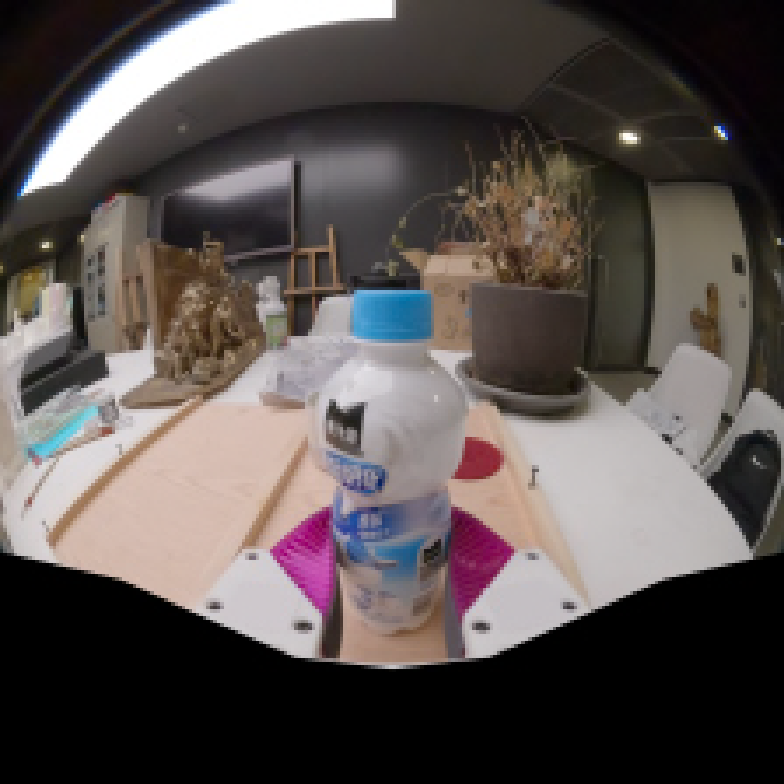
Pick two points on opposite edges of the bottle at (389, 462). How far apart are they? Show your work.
True span ≈ 4.7 cm
Edges: (320, 462), (460, 462)
Span in the image = 460 − 320 = 140 px
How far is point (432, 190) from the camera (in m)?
2.149
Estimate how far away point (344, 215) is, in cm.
220.4
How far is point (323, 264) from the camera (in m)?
2.345
